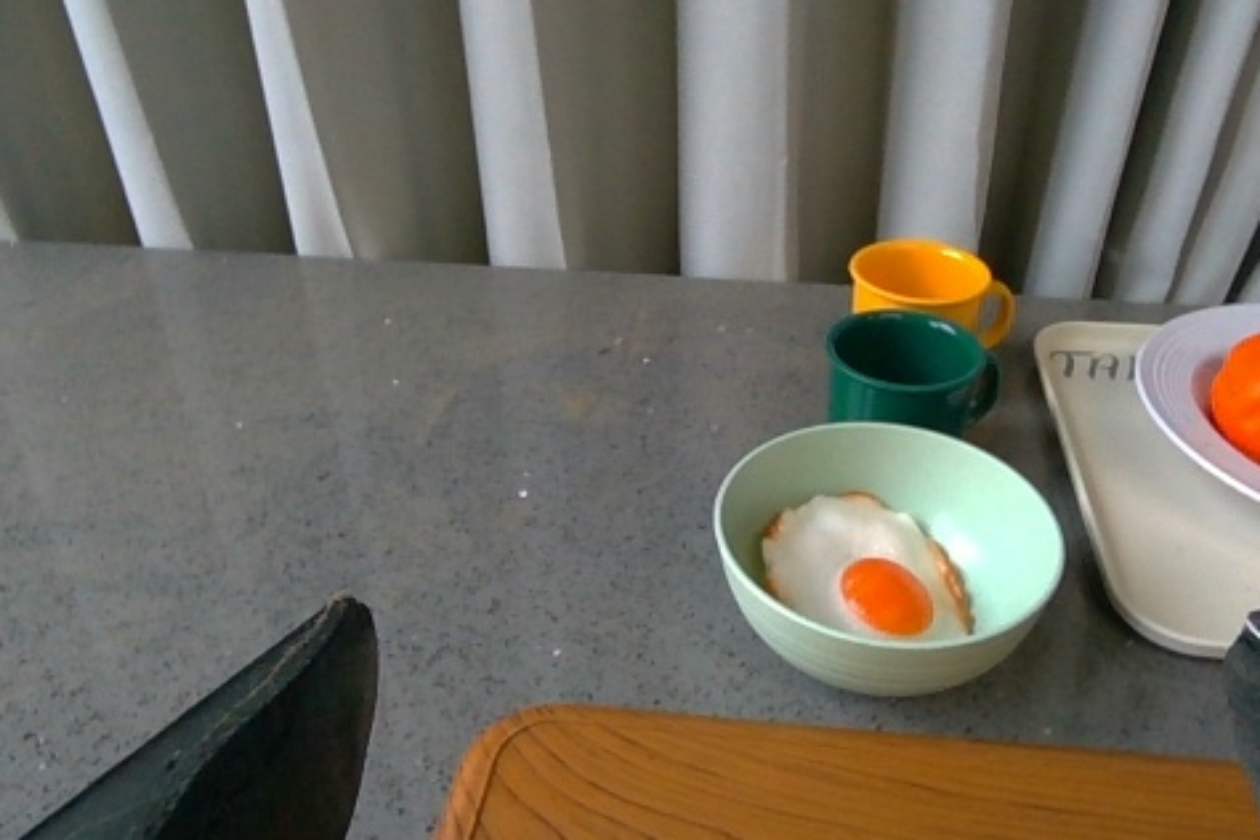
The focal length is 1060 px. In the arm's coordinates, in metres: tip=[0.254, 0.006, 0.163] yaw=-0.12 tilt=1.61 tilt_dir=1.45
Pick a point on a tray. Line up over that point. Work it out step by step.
Tray: at (1192, 556)
Going straight down, the gripper lands: below the image
Error right in the image ~ 0.218 m
Error up in the image ~ 0.306 m
Image right, in the arm's axes = (cos(yaw), sin(yaw)) = (cos(-0.12), sin(-0.12)) = (0.993, -0.120)
Image up, in the arm's axes = (-sin(yaw), cos(yaw)) = (0.120, 0.993)
Move = error right * image right + error up * image up = 0.218 * (0.993, -0.120) + 0.306 * (0.120, 0.993) = (0.253, 0.278) m
New position = tip + move = (0.254, 0.006) + (0.253, 0.278) = (0.507, 0.284) m
Distance to move = sqrt(0.253**2 + 0.278**2) = 0.376 m
Lined up before moving (within 0.02 m)? 0.376 >= 0.02, so no
